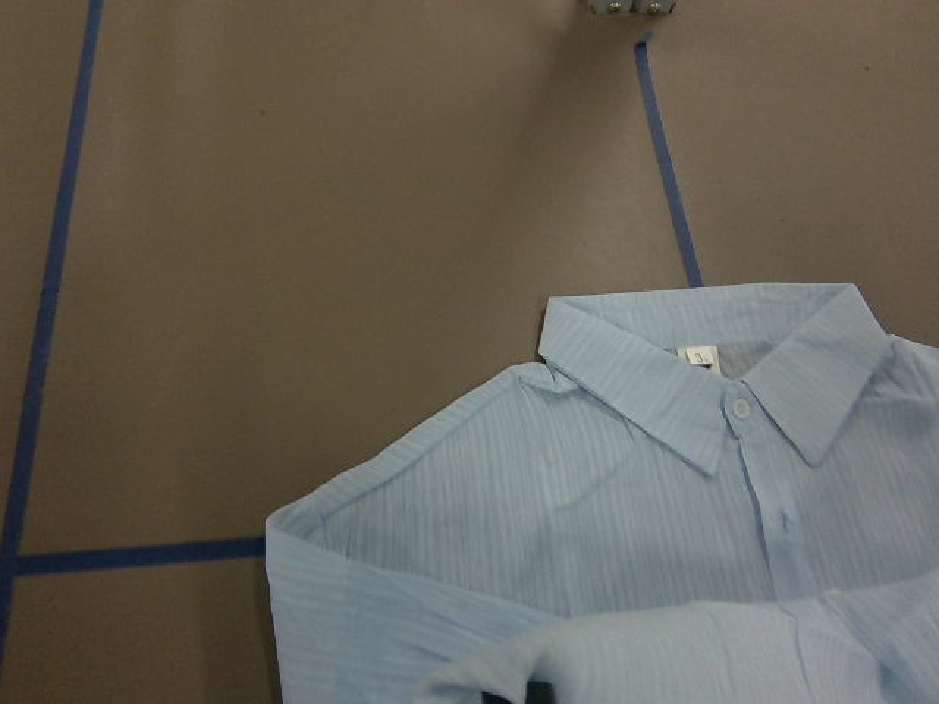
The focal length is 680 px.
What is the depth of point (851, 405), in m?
0.422
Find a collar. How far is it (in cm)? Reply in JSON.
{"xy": [611, 343], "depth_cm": 42.5}
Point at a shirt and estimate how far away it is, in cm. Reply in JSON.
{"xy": [614, 475], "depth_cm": 39.0}
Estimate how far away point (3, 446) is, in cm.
37.2
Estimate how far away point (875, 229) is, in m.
0.484
